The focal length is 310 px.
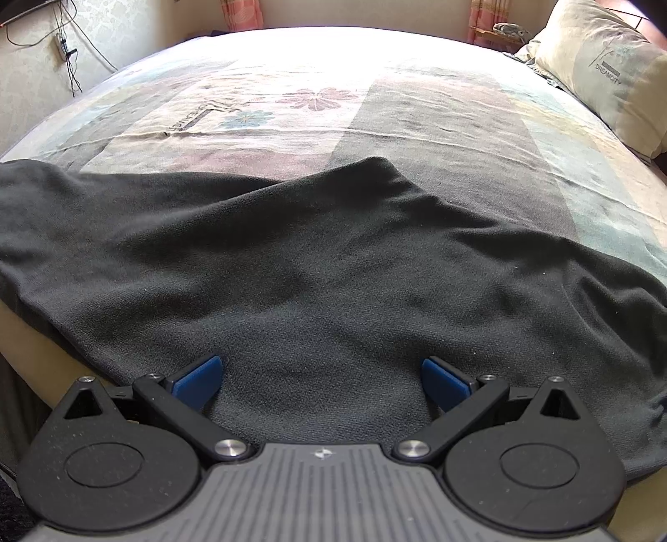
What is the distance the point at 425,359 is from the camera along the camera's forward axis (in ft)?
0.46

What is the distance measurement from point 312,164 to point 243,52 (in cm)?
67.0

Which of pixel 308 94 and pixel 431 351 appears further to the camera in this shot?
pixel 308 94

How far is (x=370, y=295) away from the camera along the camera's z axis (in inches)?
6.70

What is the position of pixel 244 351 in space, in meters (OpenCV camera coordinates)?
(-0.039, 0.033, 0.153)

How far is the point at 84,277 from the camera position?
0.18 meters

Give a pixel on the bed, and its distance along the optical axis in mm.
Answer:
[317,84], 414 mm

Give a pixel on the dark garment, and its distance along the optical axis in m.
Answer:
[325,267], 0.182 m

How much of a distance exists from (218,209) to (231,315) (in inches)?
3.45

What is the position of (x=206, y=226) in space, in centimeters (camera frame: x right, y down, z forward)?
(-7.9, -4.2, 20.0)

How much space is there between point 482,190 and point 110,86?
1.10 m

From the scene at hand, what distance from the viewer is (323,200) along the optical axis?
0.21 metres

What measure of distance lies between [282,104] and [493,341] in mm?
376

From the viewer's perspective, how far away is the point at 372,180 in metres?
0.21

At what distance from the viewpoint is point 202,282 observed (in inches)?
6.97

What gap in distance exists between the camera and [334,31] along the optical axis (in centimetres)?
85.6

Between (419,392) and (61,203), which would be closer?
(419,392)

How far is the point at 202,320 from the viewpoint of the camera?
0.538 feet

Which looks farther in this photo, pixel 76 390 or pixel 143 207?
pixel 143 207
